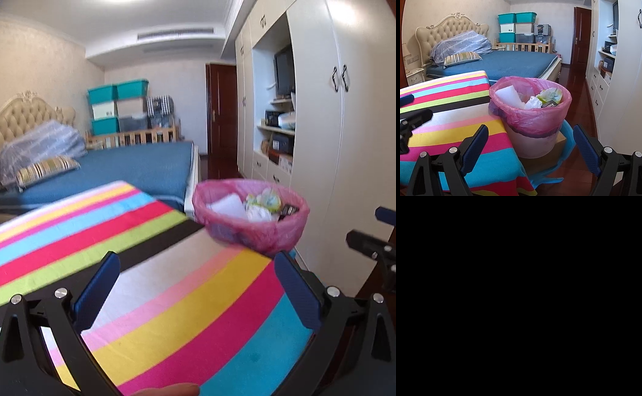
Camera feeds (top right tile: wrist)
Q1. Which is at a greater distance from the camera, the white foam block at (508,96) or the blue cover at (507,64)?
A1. blue cover

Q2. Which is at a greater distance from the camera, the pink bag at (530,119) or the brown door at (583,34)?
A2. brown door

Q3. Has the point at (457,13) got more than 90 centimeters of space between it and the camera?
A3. Yes

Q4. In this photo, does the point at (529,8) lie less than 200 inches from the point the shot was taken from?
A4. Yes

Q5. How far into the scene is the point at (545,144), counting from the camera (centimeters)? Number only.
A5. 32.8

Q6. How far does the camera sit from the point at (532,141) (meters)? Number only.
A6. 0.300

